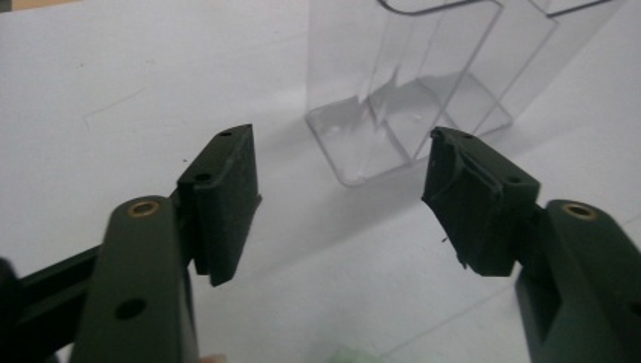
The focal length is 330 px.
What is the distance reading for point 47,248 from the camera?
14.9cm

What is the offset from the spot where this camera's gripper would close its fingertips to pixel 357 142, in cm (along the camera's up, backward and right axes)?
(1.6, -6.4, 1.5)

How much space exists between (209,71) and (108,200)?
101 mm

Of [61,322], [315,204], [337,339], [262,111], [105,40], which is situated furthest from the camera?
[105,40]

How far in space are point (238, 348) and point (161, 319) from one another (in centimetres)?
9.6

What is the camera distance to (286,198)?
0.565 feet

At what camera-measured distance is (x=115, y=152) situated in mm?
178

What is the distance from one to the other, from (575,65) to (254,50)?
0.783 ft

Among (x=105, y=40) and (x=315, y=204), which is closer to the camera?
(x=315, y=204)

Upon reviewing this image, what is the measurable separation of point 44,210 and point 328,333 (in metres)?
0.148

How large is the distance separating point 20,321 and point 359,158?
14.7 centimetres

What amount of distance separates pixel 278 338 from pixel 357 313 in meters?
0.036

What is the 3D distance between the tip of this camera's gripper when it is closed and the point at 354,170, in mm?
77

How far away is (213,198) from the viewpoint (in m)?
0.079

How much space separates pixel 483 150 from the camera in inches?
3.69

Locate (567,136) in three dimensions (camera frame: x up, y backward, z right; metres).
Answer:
(0.029, -0.210, 0.159)

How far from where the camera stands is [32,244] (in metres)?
0.150

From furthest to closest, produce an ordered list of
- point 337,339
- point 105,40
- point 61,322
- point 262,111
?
point 105,40 → point 262,111 → point 337,339 → point 61,322

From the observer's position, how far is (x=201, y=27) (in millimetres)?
236

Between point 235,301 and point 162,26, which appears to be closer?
point 235,301

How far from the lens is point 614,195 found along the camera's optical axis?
0.189 metres

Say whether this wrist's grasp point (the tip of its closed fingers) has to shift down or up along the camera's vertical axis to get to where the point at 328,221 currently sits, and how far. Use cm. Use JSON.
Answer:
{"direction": "down", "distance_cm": 2.5}

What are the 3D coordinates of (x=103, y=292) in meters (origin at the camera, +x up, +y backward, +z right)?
(-0.019, -0.056, -0.038)

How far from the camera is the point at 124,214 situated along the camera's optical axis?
0.075 metres

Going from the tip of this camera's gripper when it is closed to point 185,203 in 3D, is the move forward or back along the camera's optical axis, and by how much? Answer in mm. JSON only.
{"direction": "back", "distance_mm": 26}

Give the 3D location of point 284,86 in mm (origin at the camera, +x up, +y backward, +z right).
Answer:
(61, -213, -23)

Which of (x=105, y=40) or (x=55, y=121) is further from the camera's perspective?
(x=105, y=40)
